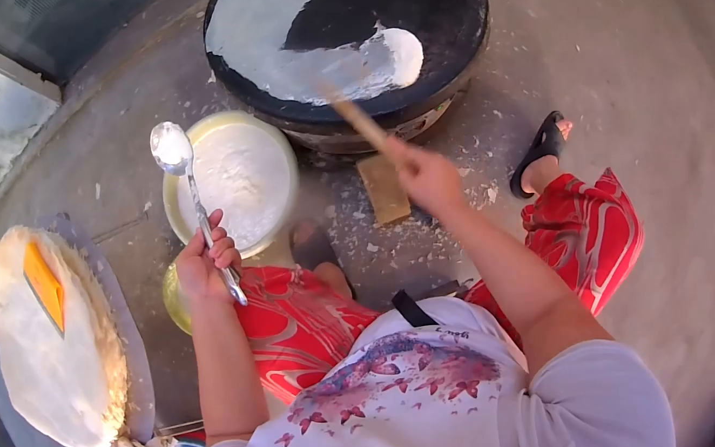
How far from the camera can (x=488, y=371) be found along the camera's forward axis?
264 mm

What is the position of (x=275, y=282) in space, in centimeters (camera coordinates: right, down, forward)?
(-11.0, 8.3, 44.0)

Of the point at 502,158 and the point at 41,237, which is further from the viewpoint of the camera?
the point at 502,158

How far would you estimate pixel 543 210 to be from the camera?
0.589m

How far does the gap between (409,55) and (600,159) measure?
754mm

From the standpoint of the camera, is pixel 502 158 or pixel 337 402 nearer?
pixel 337 402

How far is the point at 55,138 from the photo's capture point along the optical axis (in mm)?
890

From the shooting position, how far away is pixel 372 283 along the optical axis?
2.627ft

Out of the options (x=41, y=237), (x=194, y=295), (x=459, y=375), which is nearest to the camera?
(x=459, y=375)

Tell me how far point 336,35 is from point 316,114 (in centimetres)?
15.4

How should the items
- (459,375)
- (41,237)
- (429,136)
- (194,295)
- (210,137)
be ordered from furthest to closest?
(429,136) > (210,137) > (41,237) > (194,295) > (459,375)

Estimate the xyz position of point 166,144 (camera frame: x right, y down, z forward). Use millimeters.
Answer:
(-318, -122, 477)

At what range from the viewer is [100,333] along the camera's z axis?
16.91 inches

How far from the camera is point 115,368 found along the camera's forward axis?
1.462 ft

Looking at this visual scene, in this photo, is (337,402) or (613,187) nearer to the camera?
(337,402)

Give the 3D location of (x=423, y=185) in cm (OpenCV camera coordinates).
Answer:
(9.1, -5.1, 45.0)

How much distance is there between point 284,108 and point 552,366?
526 mm

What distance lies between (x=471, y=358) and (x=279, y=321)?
0.240 meters

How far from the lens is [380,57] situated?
0.512m

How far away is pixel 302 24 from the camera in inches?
20.81

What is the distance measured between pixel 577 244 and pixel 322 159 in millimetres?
573

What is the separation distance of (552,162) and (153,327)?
114.7 centimetres

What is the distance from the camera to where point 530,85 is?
81.8 centimetres
